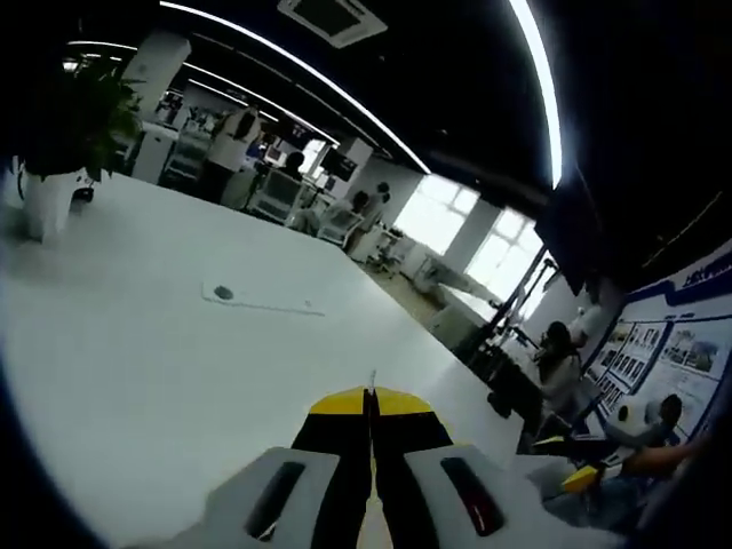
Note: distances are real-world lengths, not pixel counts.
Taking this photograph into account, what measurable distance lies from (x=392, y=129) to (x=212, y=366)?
16.547 ft

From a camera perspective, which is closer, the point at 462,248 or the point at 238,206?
the point at 238,206

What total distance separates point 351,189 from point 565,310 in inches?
244.09

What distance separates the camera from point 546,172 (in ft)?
9.110

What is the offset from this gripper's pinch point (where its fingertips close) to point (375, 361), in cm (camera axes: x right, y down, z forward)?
(1.5, 14.3, 38.9)

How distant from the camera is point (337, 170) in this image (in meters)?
3.543

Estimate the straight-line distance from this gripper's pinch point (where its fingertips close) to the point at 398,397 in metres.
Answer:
0.038

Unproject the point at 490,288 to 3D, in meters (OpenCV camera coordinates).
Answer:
(2.437, 0.285, 4.490)

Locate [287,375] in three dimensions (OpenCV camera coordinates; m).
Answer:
(-0.129, 0.158, 0.340)

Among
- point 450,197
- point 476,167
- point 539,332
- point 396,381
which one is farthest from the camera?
point 450,197

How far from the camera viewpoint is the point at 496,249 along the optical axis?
14.899 ft

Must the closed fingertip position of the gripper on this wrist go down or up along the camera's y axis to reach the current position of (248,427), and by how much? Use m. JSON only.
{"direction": "down", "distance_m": 0.131}

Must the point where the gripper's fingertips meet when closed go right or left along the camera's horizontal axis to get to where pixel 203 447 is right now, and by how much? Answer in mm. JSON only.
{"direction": "left", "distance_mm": 173}

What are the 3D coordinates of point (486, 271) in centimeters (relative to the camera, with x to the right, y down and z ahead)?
(240.7, -6.5, 459.6)

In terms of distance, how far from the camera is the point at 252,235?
29.84 inches

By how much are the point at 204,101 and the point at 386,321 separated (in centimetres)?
673.1

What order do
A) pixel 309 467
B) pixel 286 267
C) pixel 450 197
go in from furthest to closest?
1. pixel 450 197
2. pixel 286 267
3. pixel 309 467

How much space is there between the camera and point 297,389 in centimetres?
32.6

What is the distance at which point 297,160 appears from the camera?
2649mm

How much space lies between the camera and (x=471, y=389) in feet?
2.035

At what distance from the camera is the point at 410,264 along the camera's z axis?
548.6 centimetres

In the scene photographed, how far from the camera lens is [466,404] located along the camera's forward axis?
0.525 m

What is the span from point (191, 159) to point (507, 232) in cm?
555.4

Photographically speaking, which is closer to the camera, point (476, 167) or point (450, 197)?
point (476, 167)

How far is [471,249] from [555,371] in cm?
389.2

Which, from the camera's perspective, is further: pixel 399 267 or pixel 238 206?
pixel 399 267

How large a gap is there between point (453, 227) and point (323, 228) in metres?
3.322
